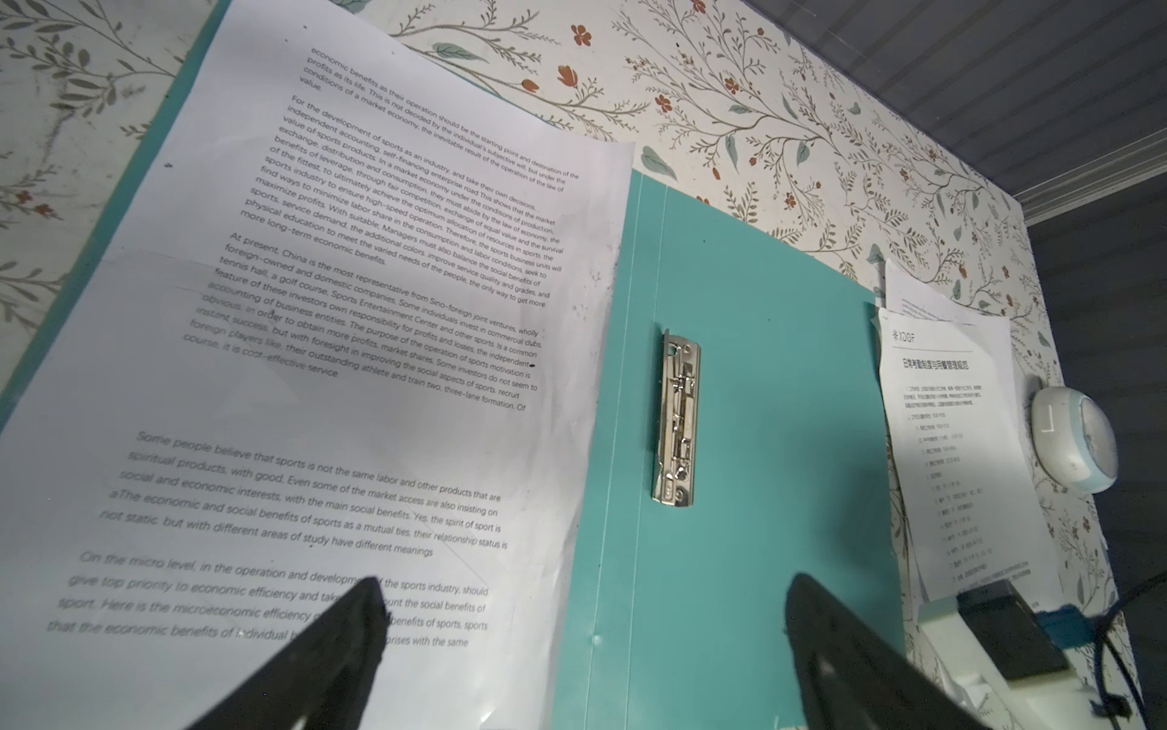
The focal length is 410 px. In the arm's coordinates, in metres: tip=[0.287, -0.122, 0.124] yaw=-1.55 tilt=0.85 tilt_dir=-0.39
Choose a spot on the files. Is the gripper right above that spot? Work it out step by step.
Files: at (353, 405)
Going straight down, the gripper lands at: (479, 550)
Gap right in the image: about -0.060 m
Gap up in the image: about 0.059 m
Image right, in the arm's axes = (cos(yaw), sin(yaw)) = (cos(-1.55), sin(-1.55)) = (0.021, -1.000)
Image up, in the arm's axes = (-sin(yaw), cos(yaw)) = (1.000, 0.021)
Move = gap right * image right + gap up * image up = -0.060 * (0.021, -1.000) + 0.059 * (1.000, 0.021) = (0.058, 0.061) m
Target = tip + move = (0.287, -0.122) + (0.058, 0.061) = (0.345, -0.061) m
Distance to move = sqrt(0.058^2 + 0.061^2) = 0.084 m
Lined up (within 0.02 m)? 0.084 >= 0.02, so no
